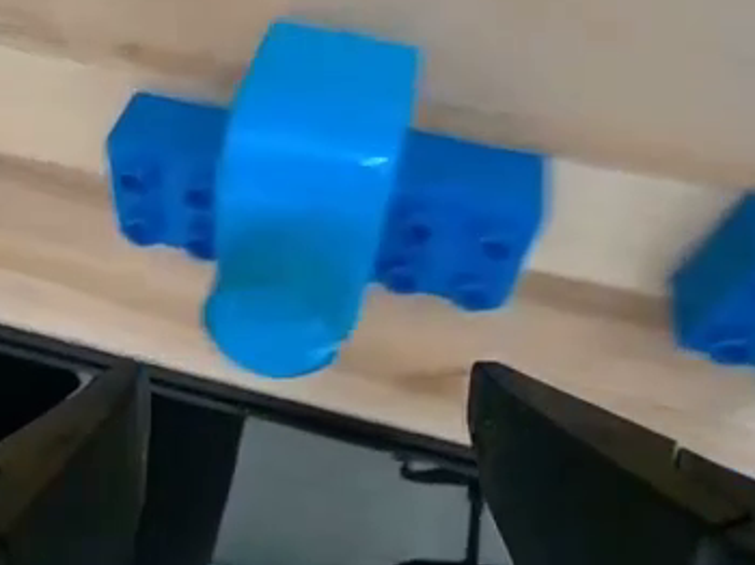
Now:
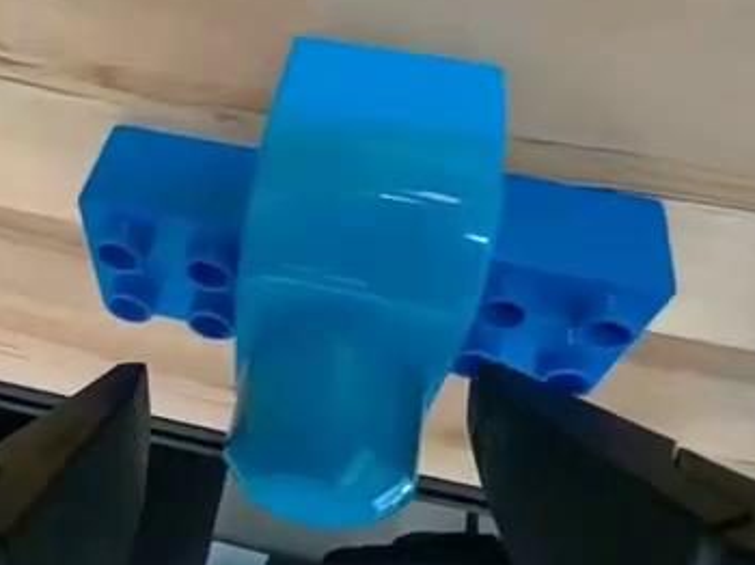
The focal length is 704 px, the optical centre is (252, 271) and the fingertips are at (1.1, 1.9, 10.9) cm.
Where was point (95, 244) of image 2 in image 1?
[117, 175]
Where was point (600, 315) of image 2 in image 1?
[490, 236]
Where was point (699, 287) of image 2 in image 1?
[585, 233]
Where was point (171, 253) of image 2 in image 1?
[173, 190]
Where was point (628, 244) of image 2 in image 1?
[514, 186]
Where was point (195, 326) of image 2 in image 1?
[189, 249]
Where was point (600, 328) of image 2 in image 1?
[490, 246]
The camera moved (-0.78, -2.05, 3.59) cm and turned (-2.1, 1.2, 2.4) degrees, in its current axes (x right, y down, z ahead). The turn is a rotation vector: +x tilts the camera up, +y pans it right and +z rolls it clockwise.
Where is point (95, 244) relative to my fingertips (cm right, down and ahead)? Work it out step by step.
Match in image 1: (117, 175)
Lens distortion: small
With the camera's turn undone = (117, 175) rotated by (2.1, -1.2, -2.4) degrees = (96, 154)
Parallax in y = 154 - 244 = -90 px
Pixels from centre = 154 - 271 = -117 px
Depth = (focal length * move down - pixels from centre * move ahead) / parallax = (704 * (-2.05) - (-117) * 3.59) / (-90) = (-1443.2 - (-420.03)) / (-90) = -1023.17 / (-90) = 11.4 cm
Right of the camera = (x - centre x) * depth / focal length = (95 - 252) * 11.4 / 704 = -2.5 cm
Down from the camera = (y - centre y) * depth / focal length = (244 - 271) * 11.4 / 704 = -0.4 cm
From the fingertips = (right, down, depth) - fingertips = (-2.5, -0.4, 11.4) - (1.1, 1.9, 10.9) = (-3.6, -2.3, 0.5) cm
Would the fingertips close on that exact spot? no
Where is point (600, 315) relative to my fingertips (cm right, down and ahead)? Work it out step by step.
Match in image 1: (490, 236)
Lens distortion: small
With the camera's turn undone = (490, 236) rotated by (2.1, -1.2, -2.4) degrees = (472, 201)
Parallax in x = 472 - 600 = -128 px
Pixels from centre = 472 - 252 = 220 px
Depth = (focal length * move right - pixels from centre * move ahead) / parallax = (704 * (-0.78) - 220 * 3.59) / (-128) = (-549.12 - 789.8) / (-128) = -1338.92 / (-128) = 10.5 cm
Right of the camera = (x - centre x) * depth / focal length = (600 - 252) * 10.5 / 704 = 5.2 cm
Down from the camera = (y - centre y) * depth / focal length = (315 - 271) * 10.5 / 704 = 0.7 cm
From the fingertips = (right, down, depth) - fingertips = (5.2, 0.7, 10.5) - (1.1, 1.9, 10.9) = (4.1, -1.2, -0.4) cm
Would the fingertips close on that exact spot? maybe
